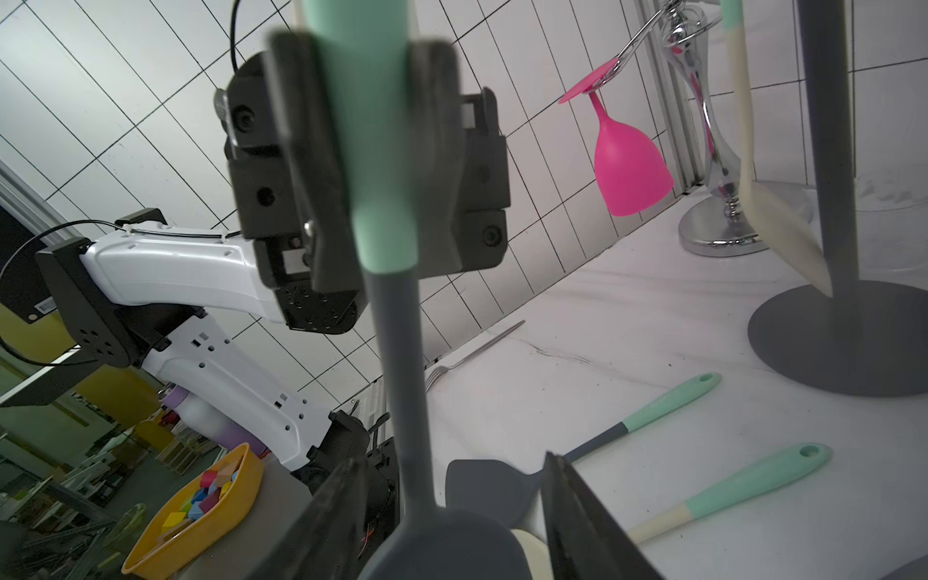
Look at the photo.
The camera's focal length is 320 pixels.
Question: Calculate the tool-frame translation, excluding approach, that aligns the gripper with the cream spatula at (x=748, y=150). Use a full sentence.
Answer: The sideways and vertical offset from the gripper's axis to the cream spatula at (x=748, y=150) is 9.0 inches to the right and 2.6 inches up.

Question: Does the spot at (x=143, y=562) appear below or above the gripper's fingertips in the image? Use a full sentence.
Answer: The spot at (x=143, y=562) appears below the gripper's fingertips in the image.

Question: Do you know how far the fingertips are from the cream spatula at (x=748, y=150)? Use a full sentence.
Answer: The cream spatula at (x=748, y=150) is located 12.5 inches from the end effector's fingertips.

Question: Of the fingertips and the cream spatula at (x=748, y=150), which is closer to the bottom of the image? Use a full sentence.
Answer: The fingertips are closer to the bottom edge than the cream spatula at (x=748, y=150).

